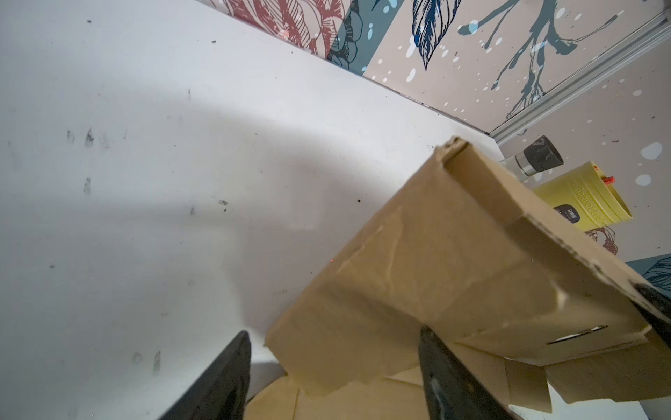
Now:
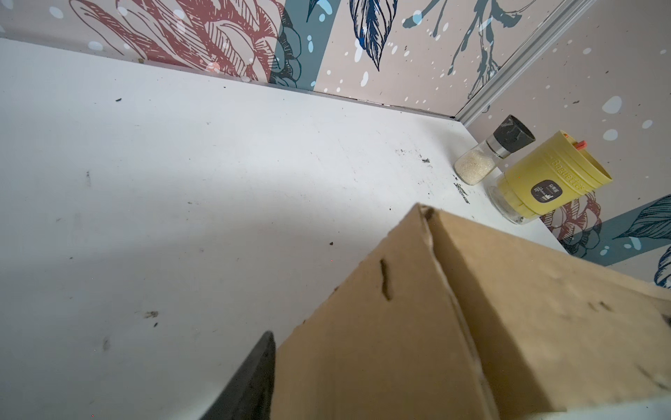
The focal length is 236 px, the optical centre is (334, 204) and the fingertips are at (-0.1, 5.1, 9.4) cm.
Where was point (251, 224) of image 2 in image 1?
[299, 164]
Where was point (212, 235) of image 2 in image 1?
[270, 163]
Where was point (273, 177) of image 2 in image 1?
[320, 136]
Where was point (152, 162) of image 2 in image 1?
[232, 96]
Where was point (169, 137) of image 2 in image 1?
[246, 80]
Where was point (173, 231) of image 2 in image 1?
[242, 151]
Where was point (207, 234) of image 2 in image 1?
[266, 161]
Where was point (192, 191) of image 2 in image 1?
[259, 126]
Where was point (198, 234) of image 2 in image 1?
[260, 159]
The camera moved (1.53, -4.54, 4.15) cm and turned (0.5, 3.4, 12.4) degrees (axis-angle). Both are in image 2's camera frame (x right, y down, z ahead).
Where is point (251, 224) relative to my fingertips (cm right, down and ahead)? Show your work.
Match in image 1: (299, 164)
Lens distortion: small, but non-square pixels can throw off triangulation
Estimated depth ~ 22.3 cm
Right of the camera ~ -7.8 cm
Down from the camera ~ 1.7 cm
From the fingertips = (right, down, depth) - fingertips = (-7.8, 1.7, 22.3) - (-0.1, 5.1, 9.4) = (-7.7, -3.4, 12.9) cm
Would closing now pinch that exact spot? no
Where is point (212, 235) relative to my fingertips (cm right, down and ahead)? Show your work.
Match in image 1: (270, 163)
Lens distortion: small, but non-square pixels can throw off triangulation
Estimated depth ~ 20.1 cm
Right of the camera ~ -10.3 cm
Down from the camera ~ 2.4 cm
From the fingertips = (right, down, depth) - fingertips = (-10.3, 2.4, 20.1) - (-0.1, 5.1, 9.4) = (-10.2, -2.7, 10.7) cm
Would closing now pinch that exact spot? no
